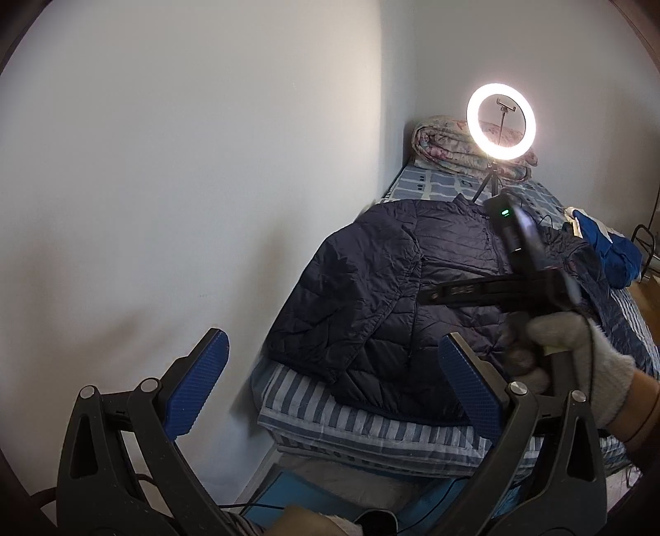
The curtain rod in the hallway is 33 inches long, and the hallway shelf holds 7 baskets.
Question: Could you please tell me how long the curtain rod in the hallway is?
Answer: 33 inches

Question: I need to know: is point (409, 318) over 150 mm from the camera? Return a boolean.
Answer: True

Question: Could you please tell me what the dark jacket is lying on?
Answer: The jacket is lying on a bed with a striped cover.

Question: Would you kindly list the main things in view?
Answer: In view are a dark quilted jacket, a bed with striped bedding, a glowing ring light on a stand, a folded floral quilt, a blue item, a gloved hand holding a black device, and black gripper jaws with blue pads.

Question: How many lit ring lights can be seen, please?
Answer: One ring light

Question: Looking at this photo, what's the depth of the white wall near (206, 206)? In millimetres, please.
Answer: 209 mm, roughly.

